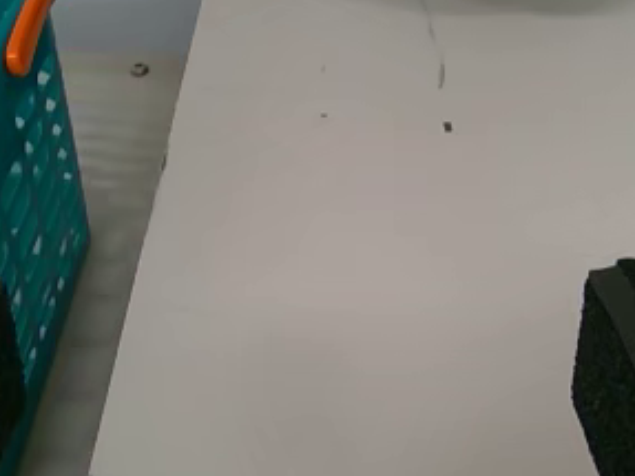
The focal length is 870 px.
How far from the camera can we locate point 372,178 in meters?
0.380

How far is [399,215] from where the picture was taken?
366 millimetres

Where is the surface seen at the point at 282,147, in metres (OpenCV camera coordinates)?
(-0.016, -0.041, 0.393)

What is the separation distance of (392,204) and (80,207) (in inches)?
8.46

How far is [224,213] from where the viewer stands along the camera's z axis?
1.216ft

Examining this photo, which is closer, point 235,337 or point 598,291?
point 598,291

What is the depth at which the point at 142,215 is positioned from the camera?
55.4 centimetres

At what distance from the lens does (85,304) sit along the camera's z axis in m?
0.515

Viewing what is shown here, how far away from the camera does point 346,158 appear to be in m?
0.388

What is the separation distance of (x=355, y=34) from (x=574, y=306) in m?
0.187

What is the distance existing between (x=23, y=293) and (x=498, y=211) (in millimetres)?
229

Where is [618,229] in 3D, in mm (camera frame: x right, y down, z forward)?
(126, -4, 357)

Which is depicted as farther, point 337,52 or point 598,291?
point 337,52

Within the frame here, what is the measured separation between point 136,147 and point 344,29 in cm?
20.7

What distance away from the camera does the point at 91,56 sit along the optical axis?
0.657 meters

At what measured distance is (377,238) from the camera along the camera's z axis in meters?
0.360

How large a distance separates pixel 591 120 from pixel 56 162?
0.267 meters

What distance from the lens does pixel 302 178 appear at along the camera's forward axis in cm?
38.1

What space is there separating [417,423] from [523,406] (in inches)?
1.54

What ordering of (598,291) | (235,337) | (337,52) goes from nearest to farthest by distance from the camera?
1. (598,291)
2. (235,337)
3. (337,52)

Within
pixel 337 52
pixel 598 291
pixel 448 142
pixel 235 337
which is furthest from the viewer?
pixel 337 52

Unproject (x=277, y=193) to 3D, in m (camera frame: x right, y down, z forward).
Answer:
(-0.017, -0.019, 0.377)
